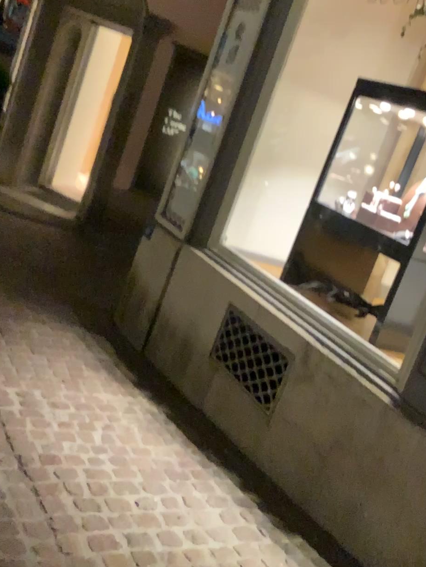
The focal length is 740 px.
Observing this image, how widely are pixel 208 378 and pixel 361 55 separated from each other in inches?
83.0

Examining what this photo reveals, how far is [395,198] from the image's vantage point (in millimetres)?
4397

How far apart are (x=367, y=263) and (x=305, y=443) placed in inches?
62.1

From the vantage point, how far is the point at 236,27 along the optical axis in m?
4.47

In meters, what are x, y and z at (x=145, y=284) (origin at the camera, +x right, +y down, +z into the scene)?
(-0.43, 0.01, 4.76)

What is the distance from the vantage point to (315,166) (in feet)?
14.6

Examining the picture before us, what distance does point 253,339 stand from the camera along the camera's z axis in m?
3.74

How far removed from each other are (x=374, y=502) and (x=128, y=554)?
946mm

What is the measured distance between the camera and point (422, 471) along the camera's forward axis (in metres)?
2.64

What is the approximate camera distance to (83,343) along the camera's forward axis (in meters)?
4.51

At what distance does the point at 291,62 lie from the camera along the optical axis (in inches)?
166

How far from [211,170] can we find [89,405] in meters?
1.64

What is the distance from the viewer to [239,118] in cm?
433

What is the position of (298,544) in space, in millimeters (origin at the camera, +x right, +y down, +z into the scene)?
(320, 974, 2805)

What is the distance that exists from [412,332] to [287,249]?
1341 mm

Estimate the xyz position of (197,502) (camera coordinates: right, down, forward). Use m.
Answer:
(-0.06, 0.85, 2.94)

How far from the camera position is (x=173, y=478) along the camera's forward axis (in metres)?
3.09
